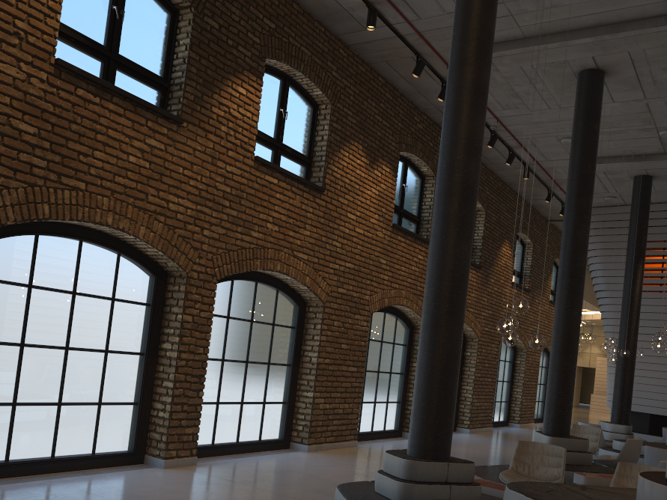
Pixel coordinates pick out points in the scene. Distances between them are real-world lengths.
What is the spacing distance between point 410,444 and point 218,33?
206 inches

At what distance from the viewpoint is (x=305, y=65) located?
944 cm

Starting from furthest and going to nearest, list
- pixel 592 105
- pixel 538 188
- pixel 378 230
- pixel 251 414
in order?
pixel 538 188
pixel 378 230
pixel 592 105
pixel 251 414

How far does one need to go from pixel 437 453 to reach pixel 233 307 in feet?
13.5

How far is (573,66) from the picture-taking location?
32.5 feet

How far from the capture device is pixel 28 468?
6.19 meters

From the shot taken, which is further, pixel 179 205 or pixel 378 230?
pixel 378 230

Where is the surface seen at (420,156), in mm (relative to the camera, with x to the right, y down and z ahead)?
(1612, -1726, 12537)

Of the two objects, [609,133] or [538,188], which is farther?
[538,188]

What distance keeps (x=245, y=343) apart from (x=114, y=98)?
368 cm

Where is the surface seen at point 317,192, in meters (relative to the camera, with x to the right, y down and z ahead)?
(-0.24, -0.82, 9.71)

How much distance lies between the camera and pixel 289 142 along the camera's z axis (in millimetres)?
9627

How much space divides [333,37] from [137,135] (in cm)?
414

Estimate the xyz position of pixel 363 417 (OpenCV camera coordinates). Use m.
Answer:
(0.54, 3.01, 11.67)

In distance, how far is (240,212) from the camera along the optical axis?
8345mm

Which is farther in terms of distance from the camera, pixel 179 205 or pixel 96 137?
pixel 179 205

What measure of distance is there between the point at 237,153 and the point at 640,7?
17.2ft

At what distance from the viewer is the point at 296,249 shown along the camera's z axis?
929cm

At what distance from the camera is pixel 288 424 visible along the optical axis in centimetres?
970

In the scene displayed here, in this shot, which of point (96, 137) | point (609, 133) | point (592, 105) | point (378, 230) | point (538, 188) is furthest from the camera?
point (538, 188)

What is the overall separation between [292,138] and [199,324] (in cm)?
330

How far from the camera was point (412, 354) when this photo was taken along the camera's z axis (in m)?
13.1

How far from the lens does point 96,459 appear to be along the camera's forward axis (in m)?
6.84
